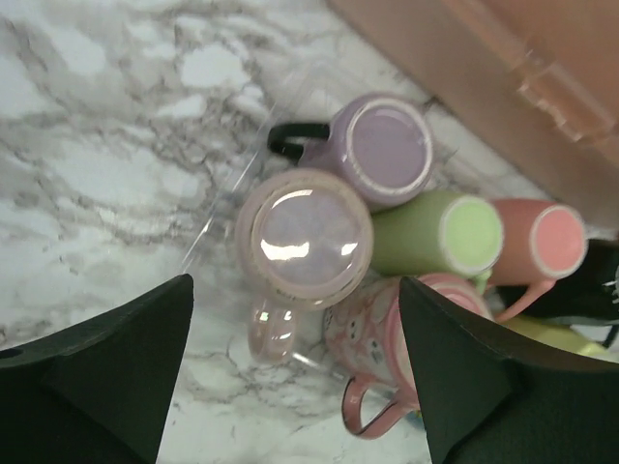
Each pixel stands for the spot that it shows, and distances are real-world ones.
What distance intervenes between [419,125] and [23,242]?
1.011 ft

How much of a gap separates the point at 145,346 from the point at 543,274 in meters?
0.29

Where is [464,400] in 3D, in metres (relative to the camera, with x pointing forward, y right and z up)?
(0.087, 0.035, -0.038)

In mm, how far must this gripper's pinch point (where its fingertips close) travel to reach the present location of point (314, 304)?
79

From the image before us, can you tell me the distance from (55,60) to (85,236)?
0.452 ft

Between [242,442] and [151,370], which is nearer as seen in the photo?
[151,370]

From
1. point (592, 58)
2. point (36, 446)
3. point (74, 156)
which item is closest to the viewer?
point (36, 446)

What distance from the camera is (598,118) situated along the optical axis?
280 millimetres

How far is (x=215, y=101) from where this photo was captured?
1.061 feet

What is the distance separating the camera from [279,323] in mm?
241

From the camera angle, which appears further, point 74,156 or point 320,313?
point 320,313

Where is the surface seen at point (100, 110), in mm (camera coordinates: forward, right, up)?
(298, -169, 100)

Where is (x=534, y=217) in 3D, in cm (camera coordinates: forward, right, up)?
(29.0, 17.1, 1.4)

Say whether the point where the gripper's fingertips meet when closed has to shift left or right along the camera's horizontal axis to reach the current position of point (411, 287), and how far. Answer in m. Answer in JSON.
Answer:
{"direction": "right", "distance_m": 0.041}

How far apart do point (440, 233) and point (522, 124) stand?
15.5 centimetres

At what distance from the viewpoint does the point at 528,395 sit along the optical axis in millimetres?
61

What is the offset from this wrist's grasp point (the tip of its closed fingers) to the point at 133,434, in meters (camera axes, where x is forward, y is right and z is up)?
(-0.049, -0.041, -0.034)

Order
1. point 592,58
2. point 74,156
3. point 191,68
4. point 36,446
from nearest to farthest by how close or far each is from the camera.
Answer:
point 36,446
point 592,58
point 74,156
point 191,68

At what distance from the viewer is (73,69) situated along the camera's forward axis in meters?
0.29

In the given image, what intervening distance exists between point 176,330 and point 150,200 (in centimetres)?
20.5

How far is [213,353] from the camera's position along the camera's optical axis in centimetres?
31.9

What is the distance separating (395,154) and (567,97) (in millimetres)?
135

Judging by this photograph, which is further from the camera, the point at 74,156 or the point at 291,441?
the point at 291,441

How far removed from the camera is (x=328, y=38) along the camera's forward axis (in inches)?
13.91

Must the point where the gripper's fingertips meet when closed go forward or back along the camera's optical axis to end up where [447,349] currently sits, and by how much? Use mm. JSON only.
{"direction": "back", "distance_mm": 52}

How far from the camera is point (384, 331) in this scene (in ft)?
0.79

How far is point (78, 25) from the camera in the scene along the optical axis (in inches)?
11.60
